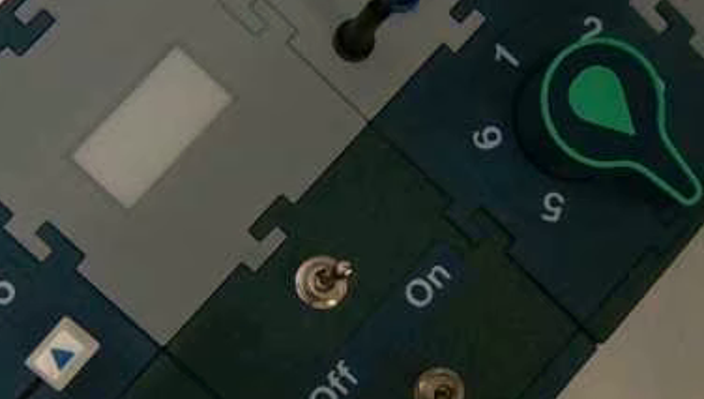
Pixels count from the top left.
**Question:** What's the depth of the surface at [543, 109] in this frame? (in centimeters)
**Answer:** 26.1

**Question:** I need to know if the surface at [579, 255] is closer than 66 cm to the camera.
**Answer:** yep

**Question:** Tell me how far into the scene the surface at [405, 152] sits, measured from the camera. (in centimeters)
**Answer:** 27.2

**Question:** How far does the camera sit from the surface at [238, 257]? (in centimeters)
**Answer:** 25.6

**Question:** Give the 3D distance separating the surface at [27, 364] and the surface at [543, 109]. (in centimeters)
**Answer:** 17.6

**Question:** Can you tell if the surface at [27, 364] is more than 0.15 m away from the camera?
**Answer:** yep

